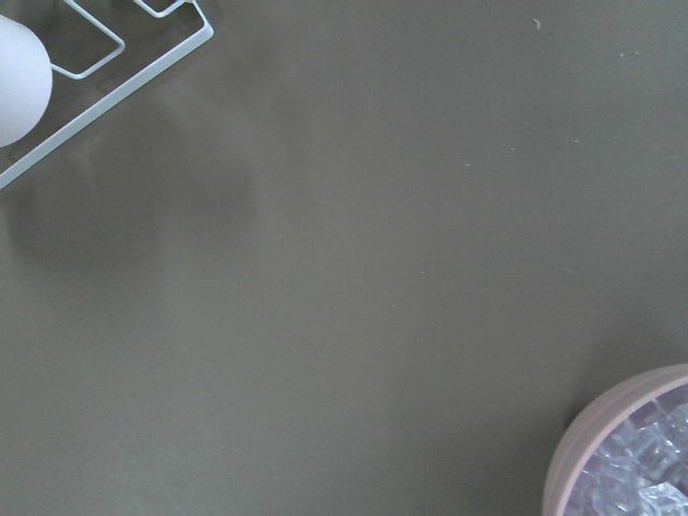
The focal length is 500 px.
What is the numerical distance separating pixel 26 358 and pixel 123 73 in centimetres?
22.3

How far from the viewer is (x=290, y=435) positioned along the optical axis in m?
0.360

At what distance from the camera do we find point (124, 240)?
14.41 inches

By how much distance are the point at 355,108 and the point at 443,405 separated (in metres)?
0.218

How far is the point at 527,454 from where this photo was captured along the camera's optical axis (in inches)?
13.70

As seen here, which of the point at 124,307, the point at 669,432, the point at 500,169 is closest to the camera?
the point at 669,432

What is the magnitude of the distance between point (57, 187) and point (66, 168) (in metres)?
0.016

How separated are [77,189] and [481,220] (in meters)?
0.293

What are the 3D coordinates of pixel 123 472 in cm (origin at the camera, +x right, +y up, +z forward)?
(-16.4, -15.7, 36.9)

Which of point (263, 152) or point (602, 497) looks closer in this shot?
point (602, 497)

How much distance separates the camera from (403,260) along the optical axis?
0.351 meters

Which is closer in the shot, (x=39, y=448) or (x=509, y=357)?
(x=509, y=357)

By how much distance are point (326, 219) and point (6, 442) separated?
29.4 cm

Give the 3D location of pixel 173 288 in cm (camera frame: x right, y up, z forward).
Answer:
(-12.4, -2.0, 36.4)

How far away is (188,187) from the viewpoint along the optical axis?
1.187ft

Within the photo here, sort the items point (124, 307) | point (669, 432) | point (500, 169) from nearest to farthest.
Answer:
point (669, 432) < point (500, 169) < point (124, 307)

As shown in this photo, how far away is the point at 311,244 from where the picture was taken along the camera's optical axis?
35.6cm

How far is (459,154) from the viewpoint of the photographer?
34.7cm

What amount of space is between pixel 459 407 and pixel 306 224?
16.8cm

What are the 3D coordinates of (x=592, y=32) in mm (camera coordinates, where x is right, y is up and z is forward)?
(168, 155, 338)

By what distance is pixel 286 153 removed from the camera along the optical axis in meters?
0.356

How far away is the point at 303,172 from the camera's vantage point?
35.5cm

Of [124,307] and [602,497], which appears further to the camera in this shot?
[124,307]
